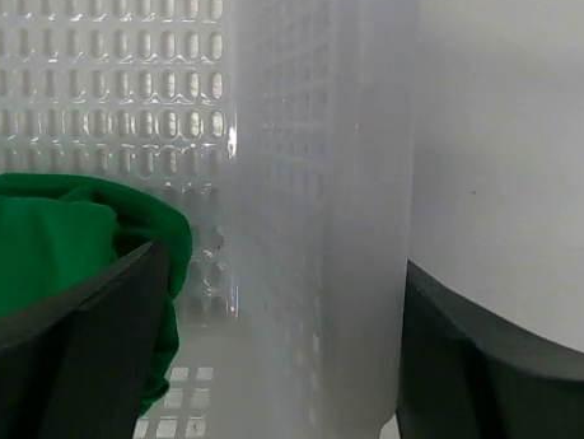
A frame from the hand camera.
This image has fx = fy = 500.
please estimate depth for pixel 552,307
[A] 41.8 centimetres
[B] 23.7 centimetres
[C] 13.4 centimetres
B
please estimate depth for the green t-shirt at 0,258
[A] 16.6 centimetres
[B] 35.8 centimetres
A
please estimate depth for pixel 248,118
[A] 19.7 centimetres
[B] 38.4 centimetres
A
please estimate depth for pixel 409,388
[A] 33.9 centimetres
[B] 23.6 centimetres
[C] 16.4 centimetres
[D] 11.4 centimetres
D
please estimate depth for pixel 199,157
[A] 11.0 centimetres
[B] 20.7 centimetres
B
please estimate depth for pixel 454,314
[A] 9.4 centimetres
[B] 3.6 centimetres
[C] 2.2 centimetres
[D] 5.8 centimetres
A
